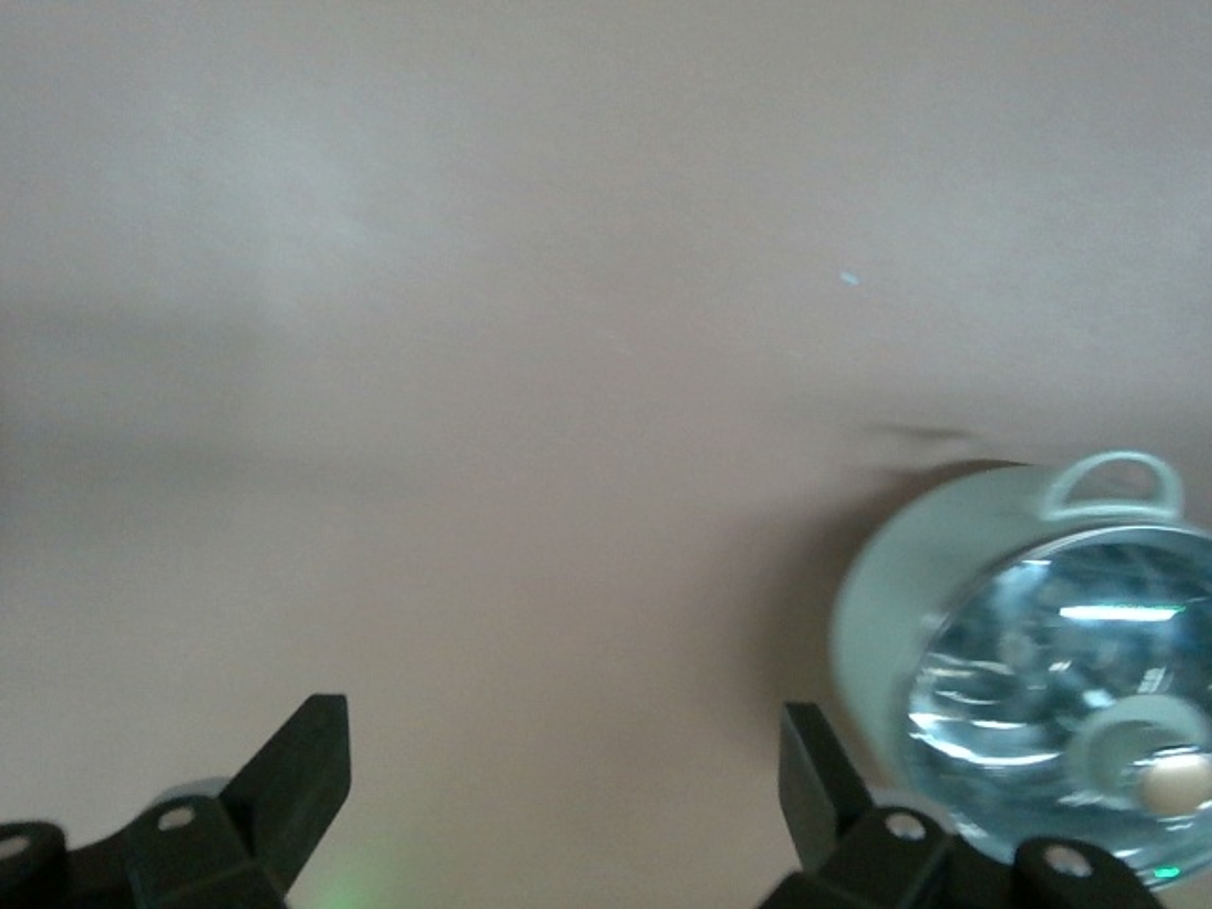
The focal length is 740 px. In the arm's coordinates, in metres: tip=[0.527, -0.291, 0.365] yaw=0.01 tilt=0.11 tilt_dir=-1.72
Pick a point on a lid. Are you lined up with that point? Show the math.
Lid: pixel (1057, 711)
Spot straight below the gripper: (606, 446)
Gap right in the image ≈ 0.278 m
Gap up in the image ≈ -0.150 m
Image right, in the arm's axes = (cos(yaw), sin(yaw)) = (cos(0.01), sin(0.01)) = (1.000, 0.010)
Image up, in the arm's axes = (-sin(yaw), cos(yaw)) = (-0.010, 1.000)
Move = gap right × image right + gap up × image up = 0.278 × (1.000, 0.010) + (-0.150) × (-0.010, 1.000) = (0.280, -0.147) m
New position = tip + move = (0.527, -0.291) + (0.280, -0.147) = (0.807, -0.438) m
Distance to move = √(0.280² + (-0.147)²) = 0.316 m
Lined up (within 0.02 m)? 0.316 ≥ 0.02, so no
